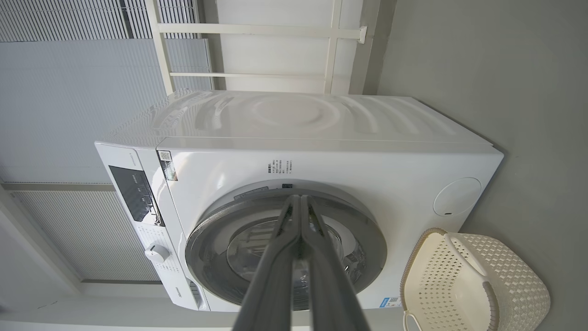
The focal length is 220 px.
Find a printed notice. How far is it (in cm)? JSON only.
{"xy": [280, 166], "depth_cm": 41.1}
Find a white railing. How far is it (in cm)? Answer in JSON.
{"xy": [331, 32], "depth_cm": 94.7}
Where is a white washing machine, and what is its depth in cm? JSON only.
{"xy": [209, 159], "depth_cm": 39.9}
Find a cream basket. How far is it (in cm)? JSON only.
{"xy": [472, 290], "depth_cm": 52.2}
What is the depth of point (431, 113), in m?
0.576
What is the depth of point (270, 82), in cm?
109.6
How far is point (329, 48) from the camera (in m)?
0.976
